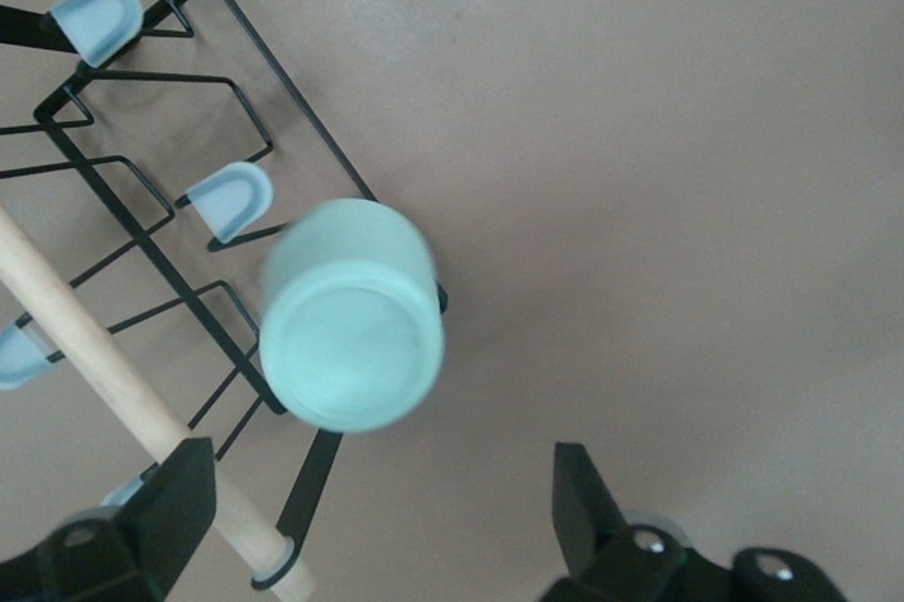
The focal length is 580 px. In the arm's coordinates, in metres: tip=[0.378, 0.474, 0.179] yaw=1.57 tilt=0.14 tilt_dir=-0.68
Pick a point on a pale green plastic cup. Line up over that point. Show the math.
Pale green plastic cup: at (352, 331)
Spot straight below the gripper: (406, 384)
Gap right in the picture ≈ -0.018 m
Gap up in the picture ≈ 0.020 m
Picture right, in the arm's axes = (cos(yaw), sin(yaw)) = (cos(1.57), sin(1.57)) = (0.001, 1.000)
Picture up, in the arm's axes = (-sin(yaw), cos(yaw)) = (-1.000, 0.001)
Move = gap right * picture right + gap up * picture up = -0.018 * (0.001, 1.000) + 0.020 * (-1.000, 0.001) = (-0.020, -0.018) m
Target = tip + move = (0.378, 0.474) + (-0.020, -0.018) = (0.358, 0.456) m
Length of the move = sqrt((-0.020)^2 + (-0.018)^2) = 0.027 m
Lined up to begin with (within 0.02 m)? 0.027 >= 0.02, so no
